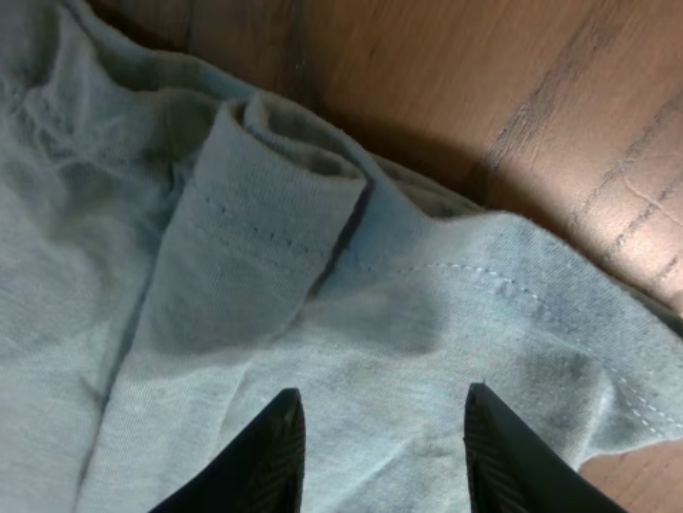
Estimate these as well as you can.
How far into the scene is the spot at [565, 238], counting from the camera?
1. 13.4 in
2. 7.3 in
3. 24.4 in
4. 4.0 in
4
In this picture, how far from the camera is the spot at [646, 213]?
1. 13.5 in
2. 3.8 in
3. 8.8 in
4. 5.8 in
2
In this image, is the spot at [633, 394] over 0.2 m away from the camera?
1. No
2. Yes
1
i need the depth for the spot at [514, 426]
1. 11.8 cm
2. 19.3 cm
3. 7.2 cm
3
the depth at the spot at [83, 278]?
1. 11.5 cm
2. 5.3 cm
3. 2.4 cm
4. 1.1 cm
1
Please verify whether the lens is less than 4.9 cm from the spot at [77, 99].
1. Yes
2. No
2
